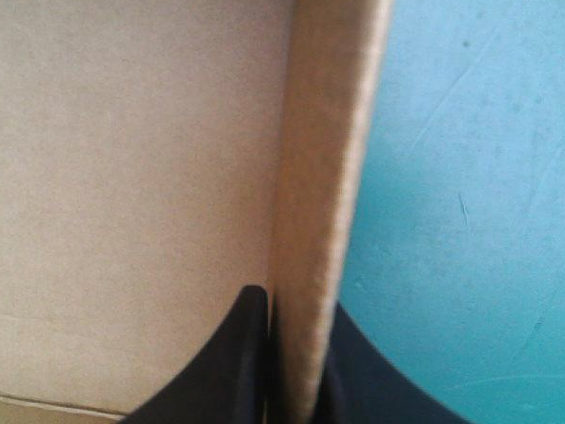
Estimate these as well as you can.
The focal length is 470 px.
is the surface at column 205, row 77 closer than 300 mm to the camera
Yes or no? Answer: Yes
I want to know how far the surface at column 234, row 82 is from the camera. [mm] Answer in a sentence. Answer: From the lens, the surface at column 234, row 82 is about 168 mm away.
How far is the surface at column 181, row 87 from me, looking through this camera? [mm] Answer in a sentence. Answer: Seen from the camera, the surface at column 181, row 87 lies at a depth of 171 mm.
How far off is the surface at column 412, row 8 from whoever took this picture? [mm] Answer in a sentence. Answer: Seen from the camera, the surface at column 412, row 8 lies at a depth of 160 mm.
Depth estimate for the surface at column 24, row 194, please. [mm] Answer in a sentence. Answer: From the lens, the surface at column 24, row 194 is about 188 mm away.
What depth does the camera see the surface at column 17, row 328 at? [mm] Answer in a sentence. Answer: In camera coordinates, the surface at column 17, row 328 has a depth of 205 mm.
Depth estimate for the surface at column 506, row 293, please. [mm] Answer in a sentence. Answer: The photo places the surface at column 506, row 293 at a depth of 185 mm.
